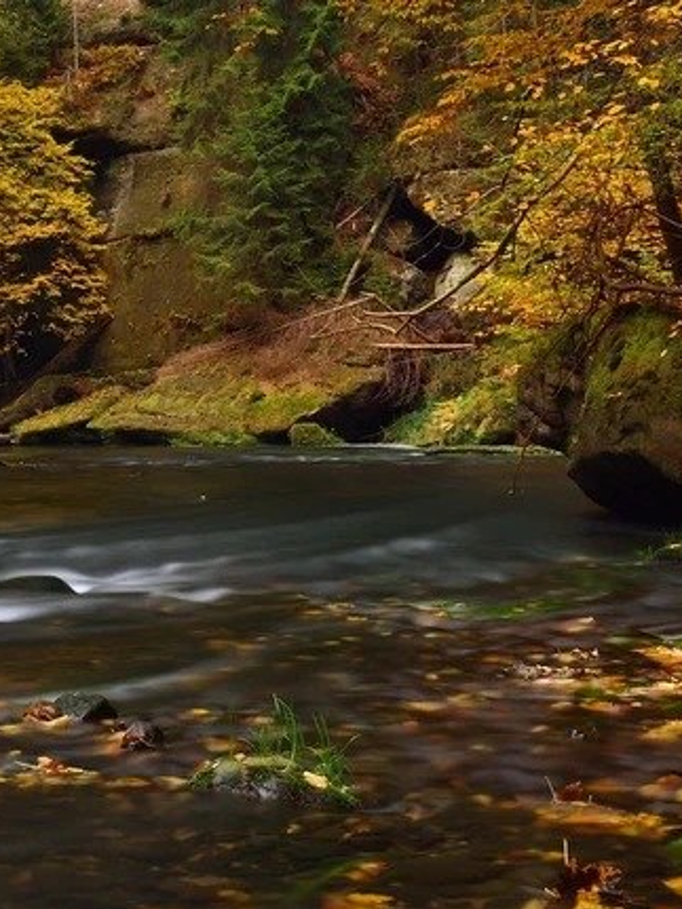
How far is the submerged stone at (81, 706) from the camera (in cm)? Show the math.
Edges: (53, 703), (117, 710)
Real size ≈ 27.4 cm
Size in pixels = √((117 - 53)² + (710 - 703)²) = 64 px
Focal length ≈ 1150 px
Depth = focal length · real size / size in pixels = 1150 · 27.4 / 64 = 492.3 cm
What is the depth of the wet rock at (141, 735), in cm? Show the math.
Edges: (119, 739), (164, 734)
Real size ≈ 17.6 cm
Size in pixels = √((164 - 119)² + (739 - 734)²) = 45 px
Depth = focal length · real size / size in pixels = 1150 · 17.6 / 45 = 449.8 cm
